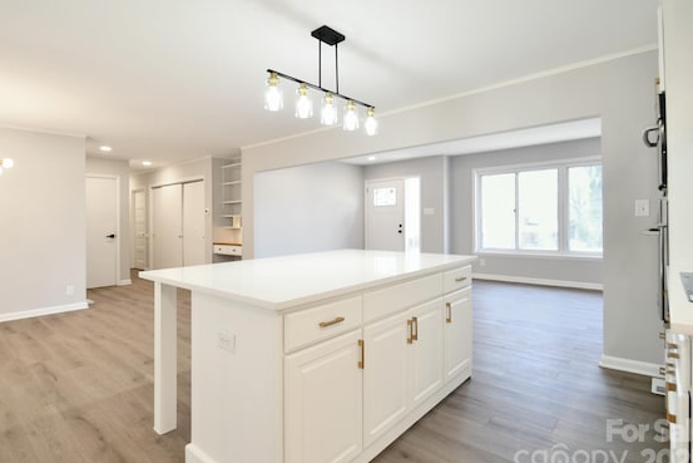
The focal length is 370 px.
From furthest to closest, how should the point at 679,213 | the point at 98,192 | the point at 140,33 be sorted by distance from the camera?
the point at 98,192, the point at 140,33, the point at 679,213

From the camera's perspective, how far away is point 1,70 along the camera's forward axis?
2758 mm

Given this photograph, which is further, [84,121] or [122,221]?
[122,221]

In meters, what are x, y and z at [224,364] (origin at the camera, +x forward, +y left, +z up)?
(1.59, 0.53, -0.57)

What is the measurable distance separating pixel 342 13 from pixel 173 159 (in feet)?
19.5

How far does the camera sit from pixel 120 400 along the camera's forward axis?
2416 mm

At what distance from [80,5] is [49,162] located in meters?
3.59

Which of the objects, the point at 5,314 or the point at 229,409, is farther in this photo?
the point at 5,314

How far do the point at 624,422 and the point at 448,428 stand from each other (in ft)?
3.34

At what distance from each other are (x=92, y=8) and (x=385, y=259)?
230 cm

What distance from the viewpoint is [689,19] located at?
6.31 feet

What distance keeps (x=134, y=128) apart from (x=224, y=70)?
94.1 inches

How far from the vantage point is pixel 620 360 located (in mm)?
2853

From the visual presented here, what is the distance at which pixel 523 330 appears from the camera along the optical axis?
12.9 feet

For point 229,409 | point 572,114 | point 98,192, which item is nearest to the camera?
point 229,409

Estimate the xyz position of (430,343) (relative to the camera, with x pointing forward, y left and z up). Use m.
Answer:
(2.24, -0.50, -0.66)

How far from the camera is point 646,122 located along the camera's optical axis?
269 centimetres

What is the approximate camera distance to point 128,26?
2.19 meters

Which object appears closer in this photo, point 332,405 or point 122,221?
point 332,405

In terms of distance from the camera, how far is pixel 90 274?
6519mm

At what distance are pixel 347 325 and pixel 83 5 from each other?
2.21 metres

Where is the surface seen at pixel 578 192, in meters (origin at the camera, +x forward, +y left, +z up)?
(6.10, -3.72, 0.63)

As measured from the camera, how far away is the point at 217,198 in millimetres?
6808
